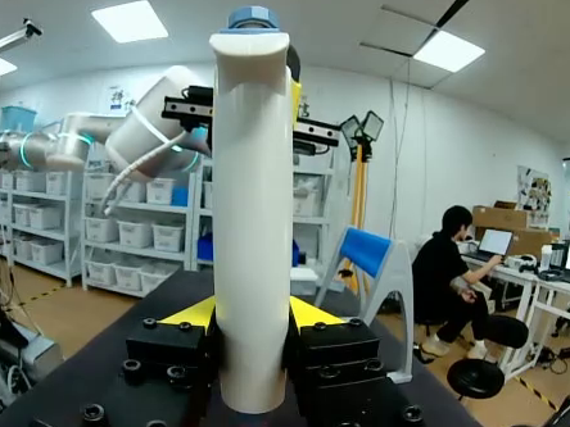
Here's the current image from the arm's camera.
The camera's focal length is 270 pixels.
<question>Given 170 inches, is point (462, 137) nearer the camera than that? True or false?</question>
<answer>True.</answer>
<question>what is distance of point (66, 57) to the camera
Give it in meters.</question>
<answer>About 2.051 meters.</answer>
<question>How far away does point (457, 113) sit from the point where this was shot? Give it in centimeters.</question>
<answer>About 290.1 centimeters.</answer>
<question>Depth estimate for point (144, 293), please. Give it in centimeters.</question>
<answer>About 215.1 centimeters.</answer>
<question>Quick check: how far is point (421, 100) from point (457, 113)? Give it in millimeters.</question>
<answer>About 613 millimeters.</answer>
